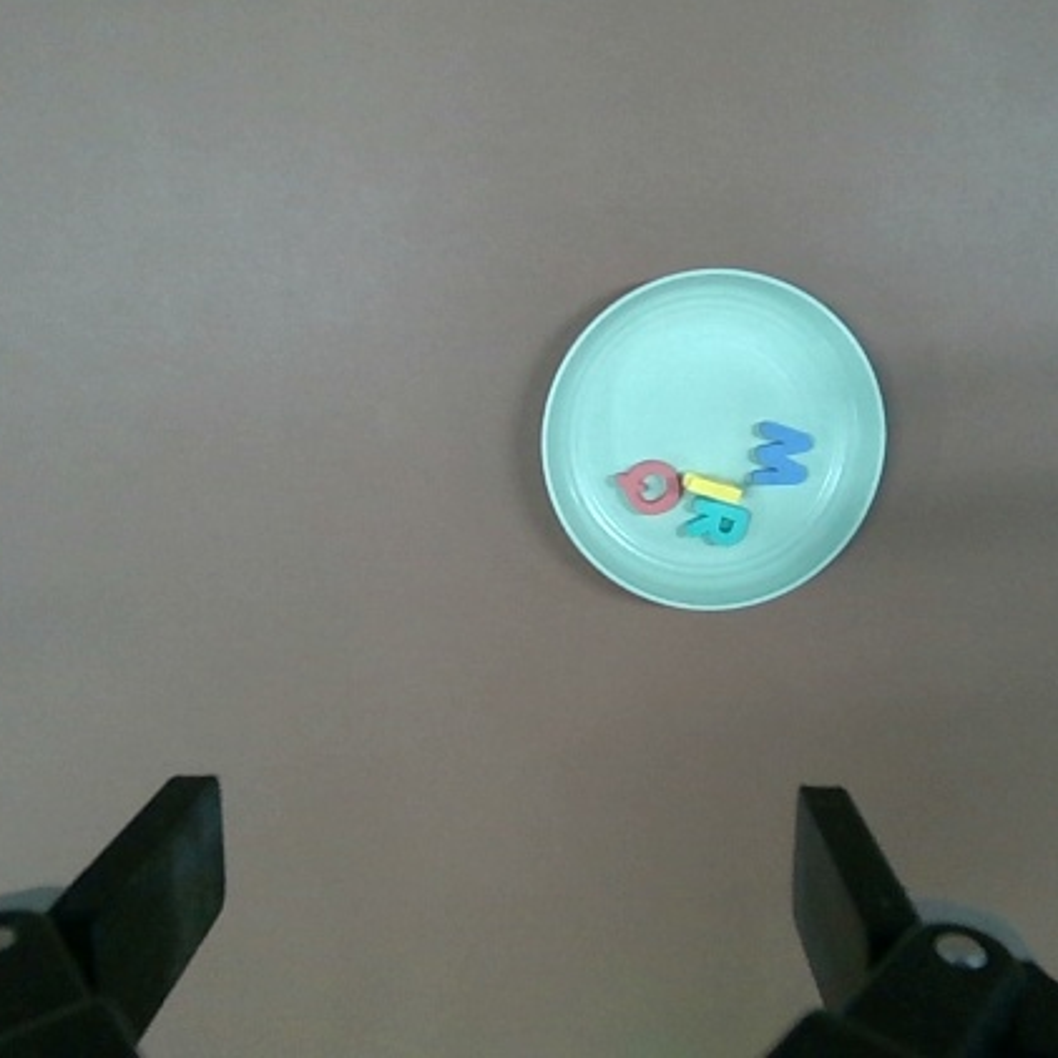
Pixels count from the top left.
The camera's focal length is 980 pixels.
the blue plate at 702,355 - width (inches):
7.8
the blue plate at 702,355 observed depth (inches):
22.6
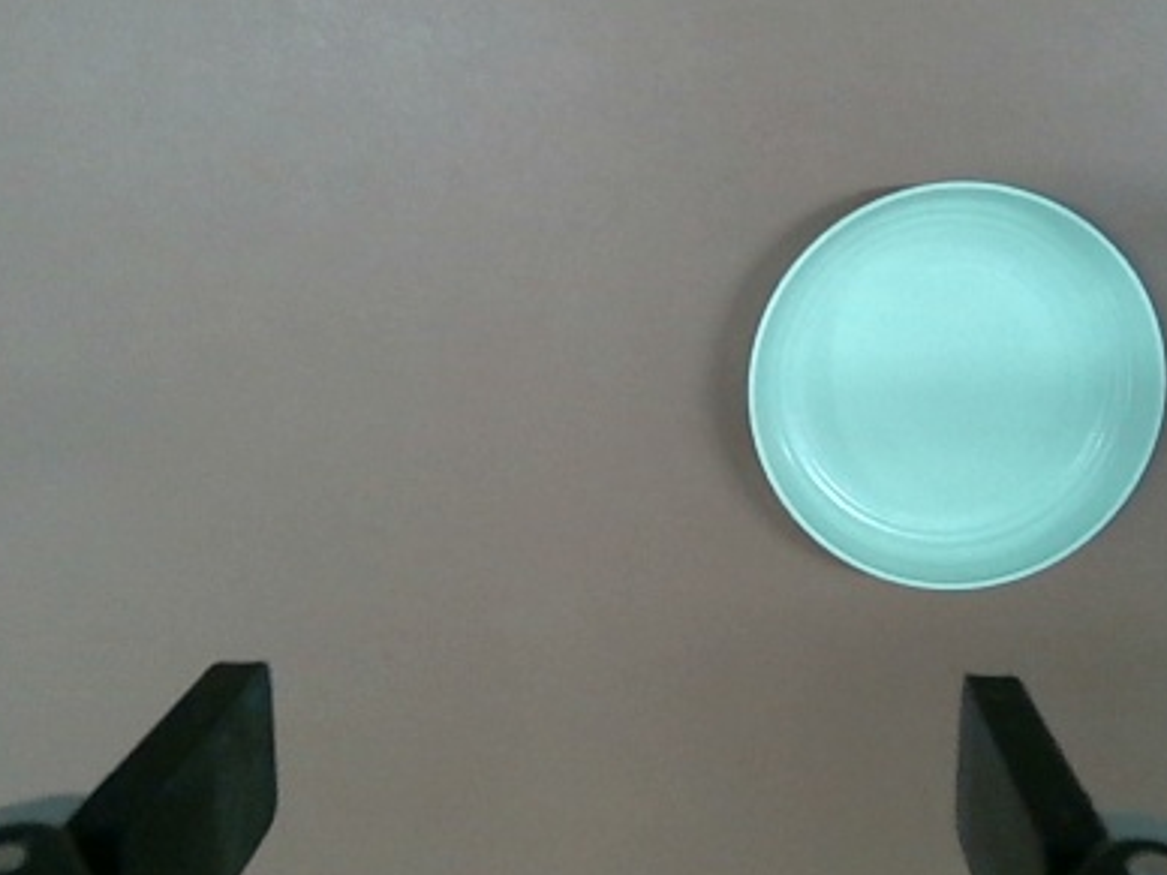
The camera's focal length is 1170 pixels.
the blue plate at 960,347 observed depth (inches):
22.6
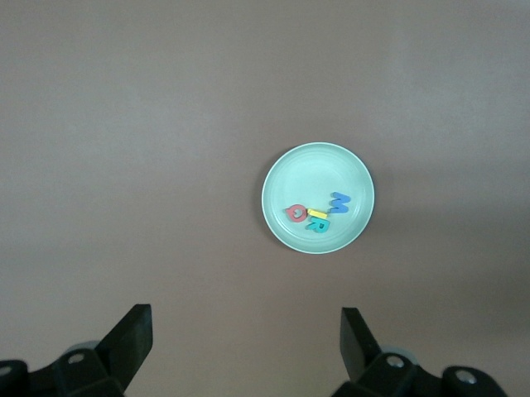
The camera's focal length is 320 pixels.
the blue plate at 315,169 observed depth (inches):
22.7
